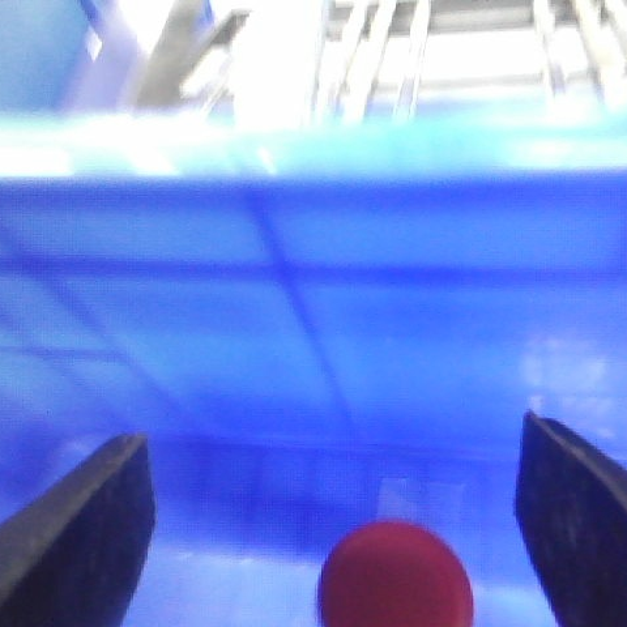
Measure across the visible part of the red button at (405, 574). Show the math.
Actual size ≈ 3.6 cm
Endpoints: (321, 574), (465, 574)
Size in pixels = 465 − 321 = 144 px
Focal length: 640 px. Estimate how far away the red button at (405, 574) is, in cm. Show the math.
Distance from the camera = focal length × actual size / size in pixels = 640 × 3.6 / 144 = 16.0 cm
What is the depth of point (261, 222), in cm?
13.2
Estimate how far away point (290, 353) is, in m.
0.18
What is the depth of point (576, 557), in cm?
9.4
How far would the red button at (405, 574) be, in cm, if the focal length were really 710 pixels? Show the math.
Distance from the camera = focal length × actual size / size in pixels = 710 × 3.6 / 144 = 17.8 cm
